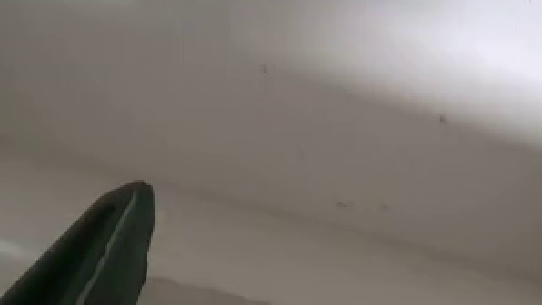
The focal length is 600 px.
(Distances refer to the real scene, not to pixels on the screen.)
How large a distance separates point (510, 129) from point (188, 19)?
0.152 meters

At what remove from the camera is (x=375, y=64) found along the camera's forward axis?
0.871 ft

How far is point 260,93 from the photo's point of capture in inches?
10.56

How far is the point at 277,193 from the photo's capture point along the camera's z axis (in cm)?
27.3

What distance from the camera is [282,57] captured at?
0.266m

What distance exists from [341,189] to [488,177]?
0.070 meters

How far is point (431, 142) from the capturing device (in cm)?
27.0

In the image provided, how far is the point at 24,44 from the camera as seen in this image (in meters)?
0.266

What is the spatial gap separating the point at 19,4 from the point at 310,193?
144mm

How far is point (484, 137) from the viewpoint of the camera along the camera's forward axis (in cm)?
26.9

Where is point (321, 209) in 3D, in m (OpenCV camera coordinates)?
(0.023, 0.027, 0.274)

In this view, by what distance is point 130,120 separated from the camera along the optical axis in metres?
0.270

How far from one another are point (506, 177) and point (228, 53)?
0.139 metres

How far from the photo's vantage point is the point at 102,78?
10.55 inches

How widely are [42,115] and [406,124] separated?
0.159m

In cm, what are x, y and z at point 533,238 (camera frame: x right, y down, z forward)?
(12.7, 4.2, 27.4)

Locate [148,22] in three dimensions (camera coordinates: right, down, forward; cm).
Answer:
(-5.1, -5.4, 26.5)

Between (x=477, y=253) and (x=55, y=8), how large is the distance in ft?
0.709
